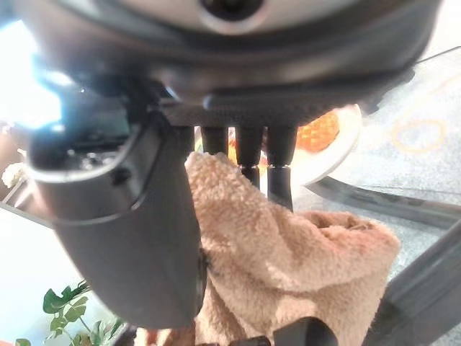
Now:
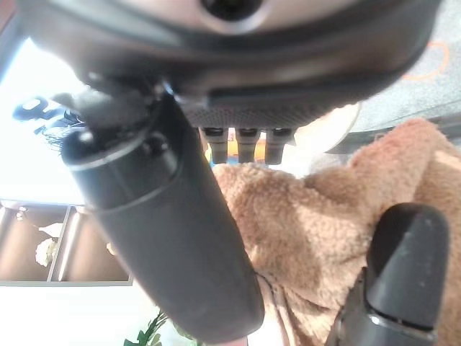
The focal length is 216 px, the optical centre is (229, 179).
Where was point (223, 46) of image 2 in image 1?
on the gripper
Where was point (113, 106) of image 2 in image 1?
moved
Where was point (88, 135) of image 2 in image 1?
moved
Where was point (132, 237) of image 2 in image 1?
moved
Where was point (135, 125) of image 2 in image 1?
moved
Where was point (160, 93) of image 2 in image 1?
moved
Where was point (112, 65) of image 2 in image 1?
on the gripper
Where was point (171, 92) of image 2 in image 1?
moved
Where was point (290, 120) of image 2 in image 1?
on the gripper
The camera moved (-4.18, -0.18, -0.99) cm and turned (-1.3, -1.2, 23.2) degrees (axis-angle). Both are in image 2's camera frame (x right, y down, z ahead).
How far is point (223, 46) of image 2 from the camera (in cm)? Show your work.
Match in image 1: it moves with the camera, so can't triangulate
Estimated depth: about 4.3 cm
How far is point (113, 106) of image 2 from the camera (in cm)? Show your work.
Match in image 1: it moved, so can't triangulate
Estimated depth: about 4.6 cm
